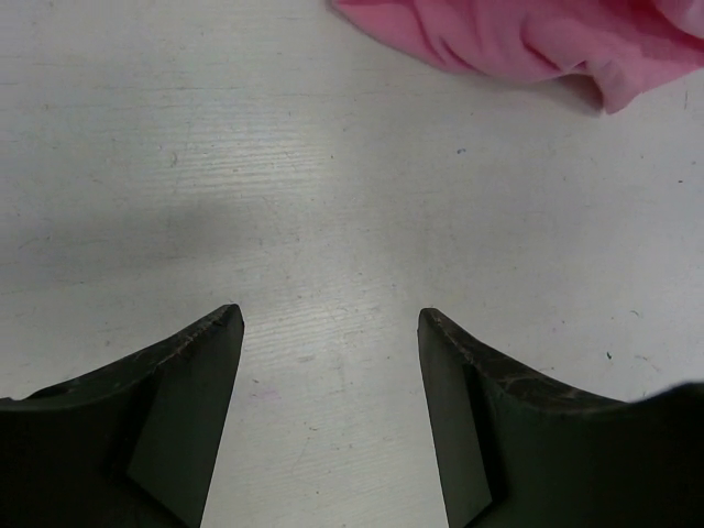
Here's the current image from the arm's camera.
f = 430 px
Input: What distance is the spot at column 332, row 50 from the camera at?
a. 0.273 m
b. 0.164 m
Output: a
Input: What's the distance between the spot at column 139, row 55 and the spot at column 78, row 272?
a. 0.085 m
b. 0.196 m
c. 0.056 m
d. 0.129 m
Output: d
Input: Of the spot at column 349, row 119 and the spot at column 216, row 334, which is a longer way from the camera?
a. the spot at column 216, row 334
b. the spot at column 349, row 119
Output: b
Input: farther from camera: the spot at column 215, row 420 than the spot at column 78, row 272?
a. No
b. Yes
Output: a
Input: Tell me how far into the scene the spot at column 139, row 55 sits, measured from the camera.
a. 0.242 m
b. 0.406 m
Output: a
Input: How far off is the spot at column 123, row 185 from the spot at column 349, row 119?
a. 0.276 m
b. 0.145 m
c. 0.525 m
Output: b
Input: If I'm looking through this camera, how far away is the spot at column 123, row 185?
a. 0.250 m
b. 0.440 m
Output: a
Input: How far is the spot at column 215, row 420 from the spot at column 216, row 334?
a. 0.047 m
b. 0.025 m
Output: b
